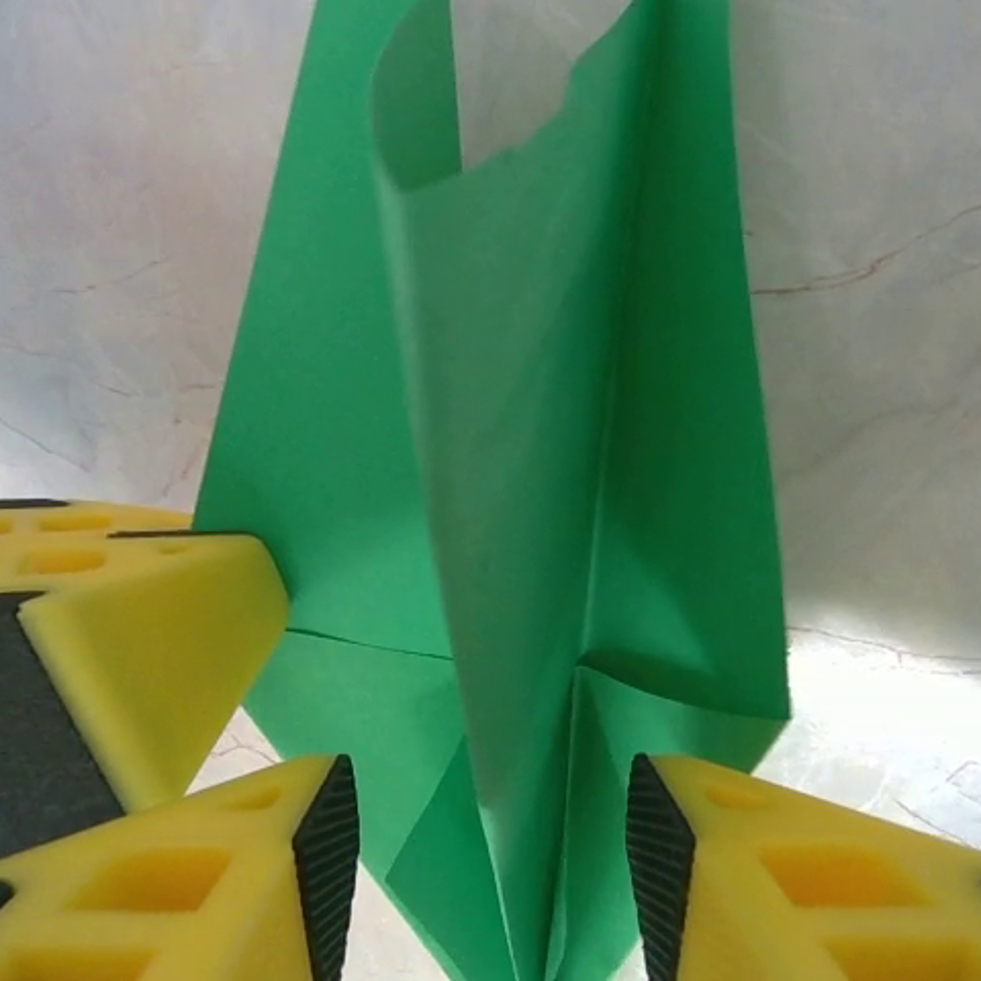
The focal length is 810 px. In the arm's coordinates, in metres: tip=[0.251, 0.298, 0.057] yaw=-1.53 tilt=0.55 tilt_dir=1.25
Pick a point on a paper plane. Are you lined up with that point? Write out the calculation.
Paper plane: at (530, 511)
Going straight down, the gripper lands at: (605, 666)
Error right in the picture ≈ -0.007 m
Error up in the picture ≈ 0.027 m
Picture right, in the arm's axes = (cos(yaw), sin(yaw)) = (cos(-1.53), sin(-1.53)) = (0.041, -0.999)
Picture up, in the arm's axes = (-sin(yaw), cos(yaw)) = (0.999, 0.041)
Move = error right * picture right + error up * picture up = -0.007 * (0.041, -0.999) + 0.027 * (0.999, 0.041) = (0.027, 0.008) m
New position = tip + move = (0.251, 0.298) + (0.027, 0.008) = (0.278, 0.306) m
Distance to move = sqrt(0.027^2 + 0.008^2) = 0.028 m
Lined up (within 0.02 m)? 0.028 >= 0.02, so no
